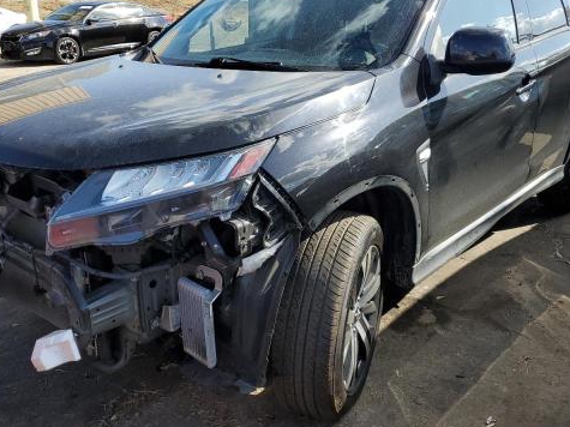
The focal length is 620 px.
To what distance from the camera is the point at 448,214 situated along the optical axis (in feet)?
9.70

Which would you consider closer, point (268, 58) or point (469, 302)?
point (268, 58)

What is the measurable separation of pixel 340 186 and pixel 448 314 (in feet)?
4.81

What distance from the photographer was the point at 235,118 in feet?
6.78

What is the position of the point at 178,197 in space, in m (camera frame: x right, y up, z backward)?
(-0.33, 0.05, -1.91)

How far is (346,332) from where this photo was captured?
2.37 m

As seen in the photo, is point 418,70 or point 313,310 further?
point 418,70

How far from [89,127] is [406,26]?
147cm

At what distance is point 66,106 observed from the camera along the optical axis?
2.35 meters

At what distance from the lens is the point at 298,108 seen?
2182mm

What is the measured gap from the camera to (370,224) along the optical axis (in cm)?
242

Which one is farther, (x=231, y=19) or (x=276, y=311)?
(x=231, y=19)

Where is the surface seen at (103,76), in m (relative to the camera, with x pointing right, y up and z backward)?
(-0.85, 0.64, -2.87)

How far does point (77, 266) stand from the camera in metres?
2.07

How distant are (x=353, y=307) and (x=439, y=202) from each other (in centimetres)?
74

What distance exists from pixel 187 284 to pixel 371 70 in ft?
3.96

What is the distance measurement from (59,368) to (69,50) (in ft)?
42.6

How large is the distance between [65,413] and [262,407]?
850mm

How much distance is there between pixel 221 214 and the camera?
1956mm

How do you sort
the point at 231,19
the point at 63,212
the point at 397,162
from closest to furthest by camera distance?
the point at 63,212 → the point at 397,162 → the point at 231,19

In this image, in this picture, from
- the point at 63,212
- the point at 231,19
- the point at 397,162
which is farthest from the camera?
the point at 231,19

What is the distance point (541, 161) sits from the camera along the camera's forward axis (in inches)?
151

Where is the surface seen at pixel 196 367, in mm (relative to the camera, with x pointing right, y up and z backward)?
(-362, -628, -2538)
